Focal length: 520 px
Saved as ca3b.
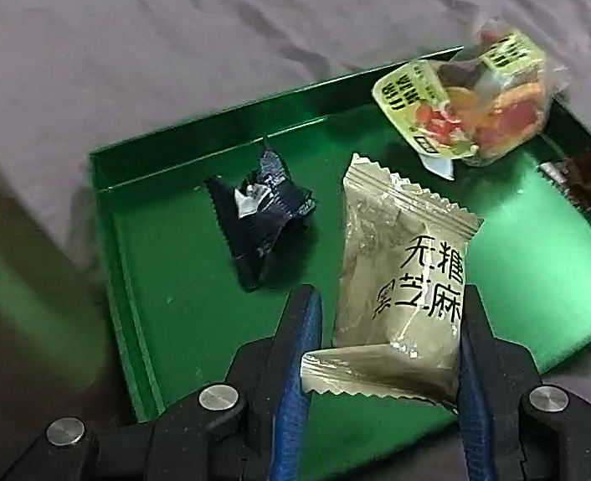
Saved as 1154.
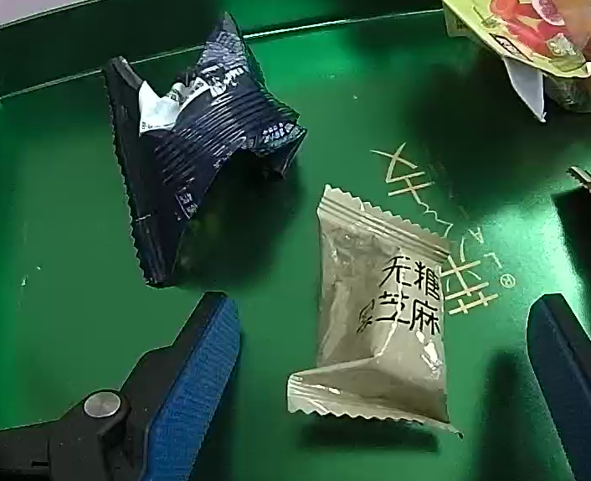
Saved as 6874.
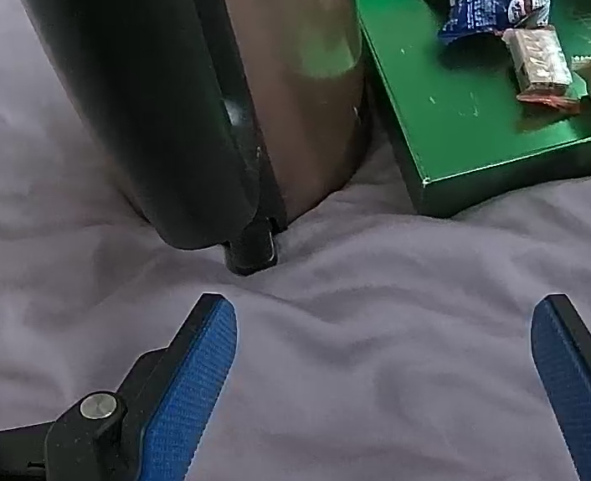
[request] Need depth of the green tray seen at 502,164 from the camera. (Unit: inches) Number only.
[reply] 7.4
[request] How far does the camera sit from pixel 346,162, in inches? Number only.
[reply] 9.0
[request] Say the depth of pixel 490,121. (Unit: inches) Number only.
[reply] 9.4
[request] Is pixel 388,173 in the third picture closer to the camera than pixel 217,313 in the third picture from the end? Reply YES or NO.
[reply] YES
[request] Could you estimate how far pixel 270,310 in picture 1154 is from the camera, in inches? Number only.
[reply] 5.3
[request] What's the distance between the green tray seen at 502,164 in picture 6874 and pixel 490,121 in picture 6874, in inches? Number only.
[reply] 2.5
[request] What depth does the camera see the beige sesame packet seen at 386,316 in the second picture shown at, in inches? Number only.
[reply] 4.2
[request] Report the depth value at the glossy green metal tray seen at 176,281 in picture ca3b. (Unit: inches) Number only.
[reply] 11.2
